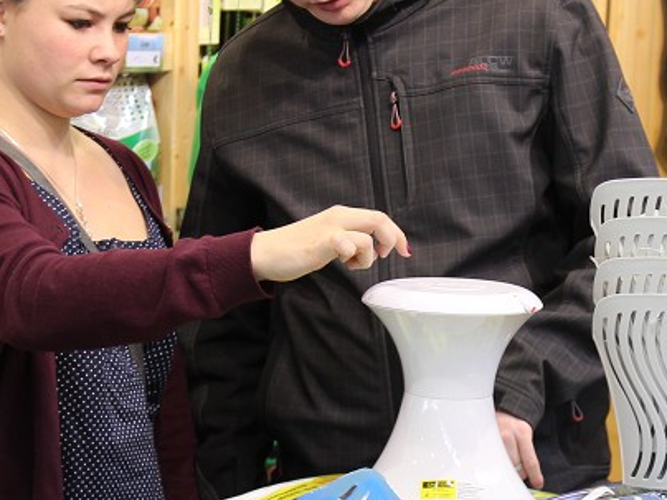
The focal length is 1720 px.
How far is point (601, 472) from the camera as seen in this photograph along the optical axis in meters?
2.35

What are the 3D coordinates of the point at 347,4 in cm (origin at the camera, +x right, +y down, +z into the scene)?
(2, -31, 219)

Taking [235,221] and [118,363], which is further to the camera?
[235,221]

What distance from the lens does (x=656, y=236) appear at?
1.68m

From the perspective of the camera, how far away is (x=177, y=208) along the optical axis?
3.66 meters

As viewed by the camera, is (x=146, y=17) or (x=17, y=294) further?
(x=146, y=17)

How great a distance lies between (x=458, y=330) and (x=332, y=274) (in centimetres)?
61

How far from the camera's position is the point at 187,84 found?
3583 millimetres

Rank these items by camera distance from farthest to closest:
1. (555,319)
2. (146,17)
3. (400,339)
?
(146,17) → (555,319) → (400,339)

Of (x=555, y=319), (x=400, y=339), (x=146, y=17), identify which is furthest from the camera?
(x=146, y=17)

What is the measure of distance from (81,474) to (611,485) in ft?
2.03

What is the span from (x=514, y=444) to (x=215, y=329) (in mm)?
561

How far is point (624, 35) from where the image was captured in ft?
15.2

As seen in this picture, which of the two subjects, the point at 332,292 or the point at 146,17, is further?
the point at 146,17

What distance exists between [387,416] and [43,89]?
0.61 meters

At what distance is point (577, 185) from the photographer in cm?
222

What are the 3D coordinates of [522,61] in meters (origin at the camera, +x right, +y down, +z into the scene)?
(0.24, -0.24, 2.23)

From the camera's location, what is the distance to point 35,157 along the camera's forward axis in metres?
2.01

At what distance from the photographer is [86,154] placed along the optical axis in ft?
6.97

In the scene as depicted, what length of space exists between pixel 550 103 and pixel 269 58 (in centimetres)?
39

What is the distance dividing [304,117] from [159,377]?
40cm

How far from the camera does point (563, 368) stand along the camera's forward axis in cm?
209

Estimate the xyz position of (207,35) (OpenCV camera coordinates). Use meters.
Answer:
(-0.27, -0.47, 3.85)
